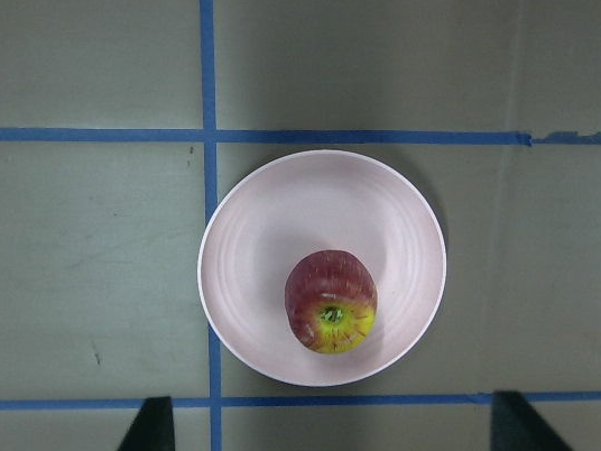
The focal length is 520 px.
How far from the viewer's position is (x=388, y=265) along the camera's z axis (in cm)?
44.2

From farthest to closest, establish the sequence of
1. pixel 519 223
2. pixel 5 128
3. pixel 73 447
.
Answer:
pixel 73 447
pixel 519 223
pixel 5 128

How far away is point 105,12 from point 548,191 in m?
0.379

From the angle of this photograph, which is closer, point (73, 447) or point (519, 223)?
point (519, 223)

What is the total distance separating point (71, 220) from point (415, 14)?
0.317m

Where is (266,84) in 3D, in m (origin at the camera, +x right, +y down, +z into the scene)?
(-0.027, -0.109, 0.399)

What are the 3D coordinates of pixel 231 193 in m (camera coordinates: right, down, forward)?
(-0.053, -0.025, 0.398)

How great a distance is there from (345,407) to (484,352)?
13.6 centimetres

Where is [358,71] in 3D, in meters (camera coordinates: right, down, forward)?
(0.045, -0.119, 0.401)

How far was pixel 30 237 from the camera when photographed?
0.421 meters

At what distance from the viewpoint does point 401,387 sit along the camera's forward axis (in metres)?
0.481

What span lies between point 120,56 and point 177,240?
0.494 ft

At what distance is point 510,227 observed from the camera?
1.455ft

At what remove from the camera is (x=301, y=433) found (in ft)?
1.605

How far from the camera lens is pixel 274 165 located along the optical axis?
397 mm

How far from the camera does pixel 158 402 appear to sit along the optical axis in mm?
143

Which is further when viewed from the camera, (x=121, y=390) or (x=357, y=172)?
(x=121, y=390)

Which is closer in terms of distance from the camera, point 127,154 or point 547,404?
point 127,154

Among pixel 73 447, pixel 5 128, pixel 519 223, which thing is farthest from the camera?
pixel 73 447

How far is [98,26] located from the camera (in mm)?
380

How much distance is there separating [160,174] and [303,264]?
0.443ft

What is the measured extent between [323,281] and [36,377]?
279mm

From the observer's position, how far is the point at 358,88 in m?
0.404
